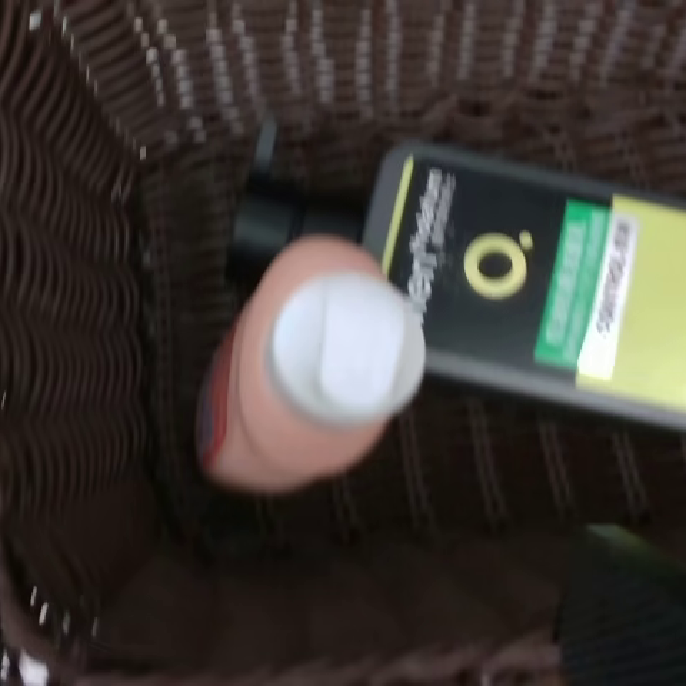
Work out whether, in its camera frame, the gripper shifts up or down to point straight at the dark basket at (x=82, y=132).
Answer:
Up
is the gripper right of the dark basket at (x=82, y=132)
Answer:
Yes
With 0.4 m more along my pointing direction, would I still be short of the dark basket at (x=82, y=132)?
Answer:
No
